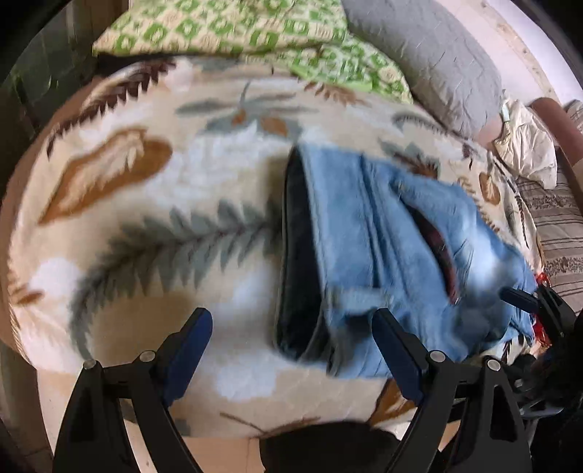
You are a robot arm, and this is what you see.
**Question:** Depth reading at the spot at column 231, row 250? In centimetres, please.
**Answer:** 16.6 cm

**Question:** Depth reading at the spot at column 110, row 186? In centimetres, please.
**Answer:** 15.3 cm

**Question:** Depth reading at the spot at column 251, row 315? In centimetres, please.
**Answer:** 15.6 cm

**Question:** Depth reading at the spot at column 335, row 338? In centimetres, please.
**Answer:** 11.3 cm

**Question:** Depth reading at the spot at column 308, row 171? In centimetres, please.
**Answer:** 14.9 cm

**Question:** Depth reading at the spot at column 264, row 177? In centimetres, please.
**Answer:** 20.1 cm

**Question:** I'd like the distance from the camera to the spot at column 224, row 178. In centimetres, please.
**Answer:** 18.9 cm

**Question:** Please give distance of the spot at column 224, row 178 from the spot at column 231, row 250. In centimetres, please.
**Answer:** 7.1 cm

